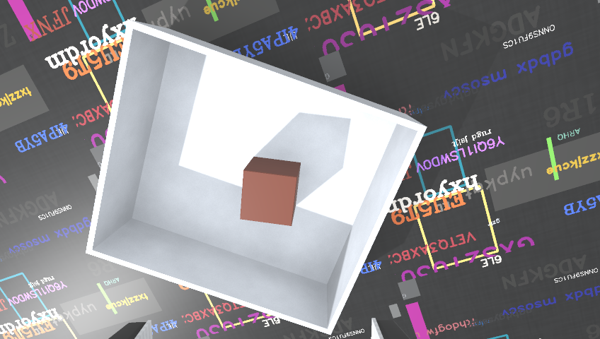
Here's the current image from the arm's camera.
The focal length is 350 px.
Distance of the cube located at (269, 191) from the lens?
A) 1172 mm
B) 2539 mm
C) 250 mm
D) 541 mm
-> C
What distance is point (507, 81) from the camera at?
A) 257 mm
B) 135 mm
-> A
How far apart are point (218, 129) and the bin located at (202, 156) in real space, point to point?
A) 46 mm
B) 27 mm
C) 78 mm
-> B
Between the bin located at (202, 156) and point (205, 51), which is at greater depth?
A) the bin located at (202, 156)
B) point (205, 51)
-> A
